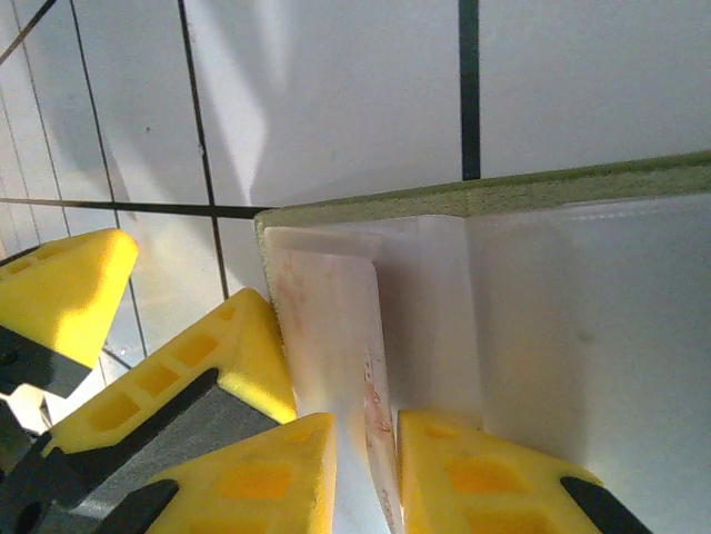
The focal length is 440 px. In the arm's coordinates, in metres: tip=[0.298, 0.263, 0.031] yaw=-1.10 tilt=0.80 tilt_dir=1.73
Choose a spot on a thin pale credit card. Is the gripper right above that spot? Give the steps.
Thin pale credit card: pixel (377, 406)
Spot straight below the gripper: (385, 421)
Offset right in the picture ≈ -0.003 m
Offset up in the picture ≈ 0.003 m
Picture right, in the arm's axes = (cos(yaw), sin(yaw)) = (cos(-1.10), sin(-1.10)) = (0.454, -0.891)
Picture up, in the arm's axes = (-sin(yaw), cos(yaw)) = (0.891, 0.454)
Move = offset right × picture right + offset up × picture up = -0.003 × (0.454, -0.891) + 0.003 × (0.891, 0.454) = (0.001, 0.004) m
Goal = tip + move = (0.298, 0.263) + (0.001, 0.004) = (0.299, 0.267) m
Length of the move = √(0.001² + 0.004²) = 0.004 m
Lined up (within 0.02 m)? 0.004 < 0.02, so yes
